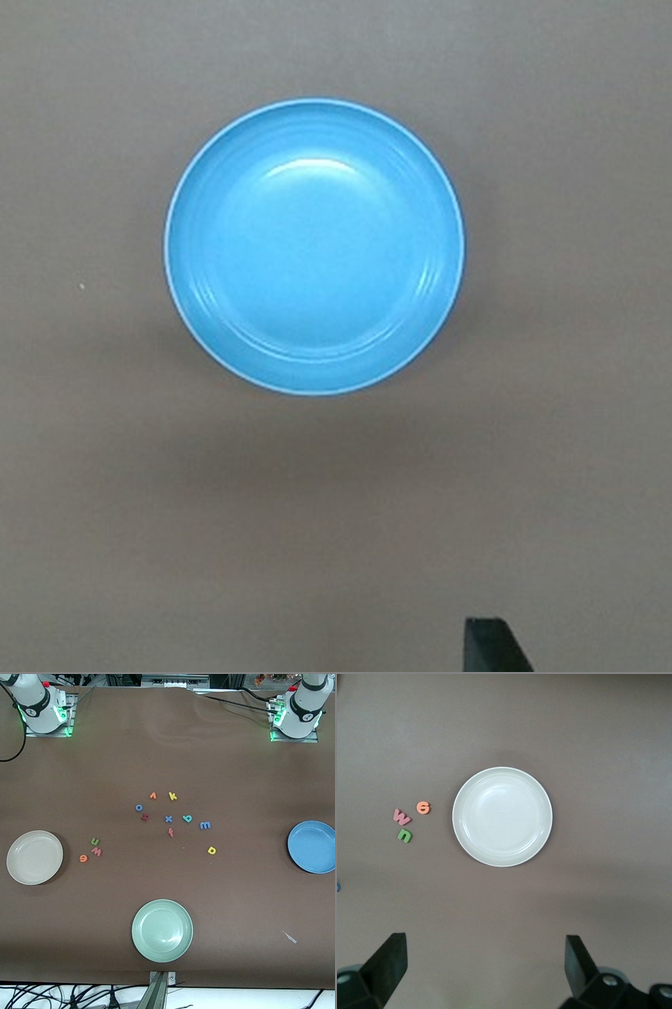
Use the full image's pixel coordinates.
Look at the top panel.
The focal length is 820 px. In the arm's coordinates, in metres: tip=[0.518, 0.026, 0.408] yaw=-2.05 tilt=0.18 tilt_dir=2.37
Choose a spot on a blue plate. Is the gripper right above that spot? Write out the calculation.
Blue plate: at (314, 246)
Where the gripper would land: (292, 265)
Gap right in the picture ~ 0.014 m
Gap up in the picture ~ 0.012 m
Picture right, in the arm's axes = (cos(yaw), sin(yaw)) = (cos(-2.05), sin(-2.05)) = (-0.461, -0.887)
Picture up, in the arm's axes = (-sin(yaw), cos(yaw)) = (0.887, -0.461)
Move = gap right * picture right + gap up * picture up = 0.014 * (-0.461, -0.887) + 0.012 * (0.887, -0.461) = (0.004, -0.018) m
New position = tip + move = (0.518, 0.026) + (0.004, -0.018) = (0.522, 0.008) m
Distance to move = sqrt(0.004**2 + (-0.018)**2) = 0.018 m
Lined up (within 0.02 m)? 0.018 < 0.02, so yes
